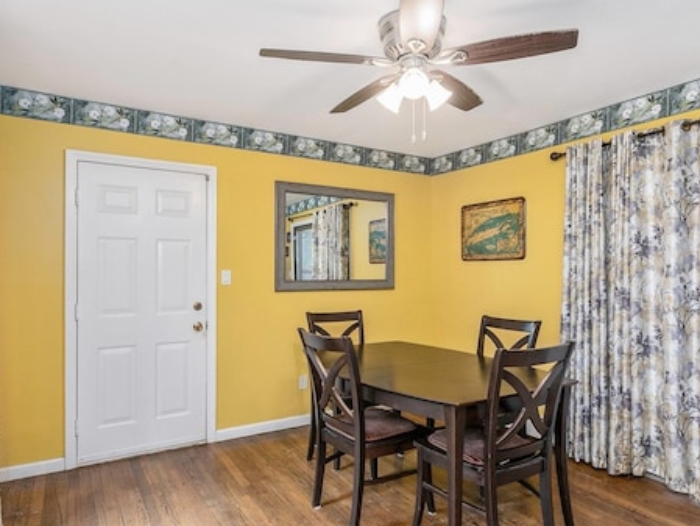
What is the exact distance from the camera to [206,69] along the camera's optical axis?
278 centimetres

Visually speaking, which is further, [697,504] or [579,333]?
[579,333]

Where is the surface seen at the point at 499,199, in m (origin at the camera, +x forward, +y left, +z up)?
(4.10, -1.26, 0.54)

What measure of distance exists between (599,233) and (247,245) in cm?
256

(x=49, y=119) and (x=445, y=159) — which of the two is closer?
(x=49, y=119)

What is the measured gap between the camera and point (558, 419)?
7.76ft

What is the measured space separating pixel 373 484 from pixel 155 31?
254 cm

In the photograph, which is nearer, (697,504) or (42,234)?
(697,504)

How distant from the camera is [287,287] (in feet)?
13.3

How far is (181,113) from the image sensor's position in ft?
11.7

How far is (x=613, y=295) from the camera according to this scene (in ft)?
10.2

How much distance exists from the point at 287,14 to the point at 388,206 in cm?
256

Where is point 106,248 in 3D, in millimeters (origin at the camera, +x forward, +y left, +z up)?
(3415, 1654, 92)

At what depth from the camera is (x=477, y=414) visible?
216 cm

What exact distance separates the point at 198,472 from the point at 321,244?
78.6 inches

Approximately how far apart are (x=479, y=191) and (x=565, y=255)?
113 cm

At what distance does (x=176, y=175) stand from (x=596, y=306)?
307 cm

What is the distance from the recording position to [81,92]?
3204 mm

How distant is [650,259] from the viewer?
9.56 ft

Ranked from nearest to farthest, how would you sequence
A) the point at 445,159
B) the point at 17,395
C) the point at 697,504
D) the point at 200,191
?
the point at 697,504 < the point at 17,395 < the point at 200,191 < the point at 445,159

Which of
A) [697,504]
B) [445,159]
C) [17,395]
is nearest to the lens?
[697,504]

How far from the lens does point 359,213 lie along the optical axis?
14.5ft

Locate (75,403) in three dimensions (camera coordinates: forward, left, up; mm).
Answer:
(3294, 1814, -933)
